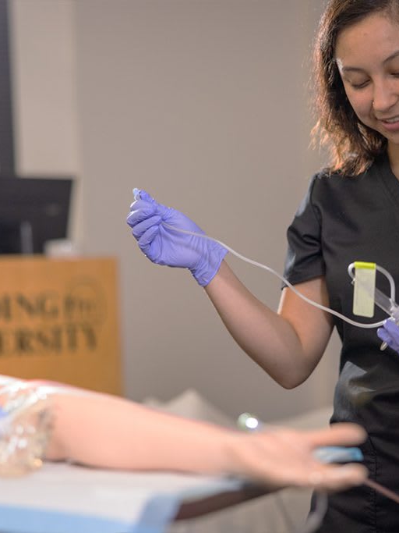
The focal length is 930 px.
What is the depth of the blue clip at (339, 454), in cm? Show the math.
Opposite edges: (315, 455), (362, 455)
Physical size ≈ 5.7 cm
Size in pixels = 362 − 315 = 47 px
Depth = focal length × physical size ÷ size in pixels = 930 × 5.7 ÷ 47 = 112.8 cm
